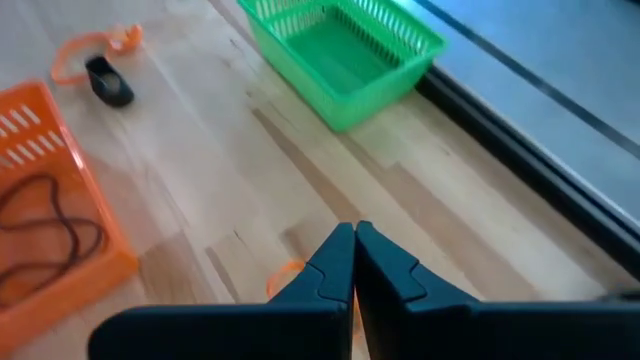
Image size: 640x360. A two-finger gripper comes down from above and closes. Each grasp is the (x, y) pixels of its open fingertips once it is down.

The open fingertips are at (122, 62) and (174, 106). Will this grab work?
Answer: No

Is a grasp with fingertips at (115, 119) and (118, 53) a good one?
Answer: No

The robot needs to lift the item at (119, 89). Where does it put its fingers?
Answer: [[85, 101], [134, 74]]

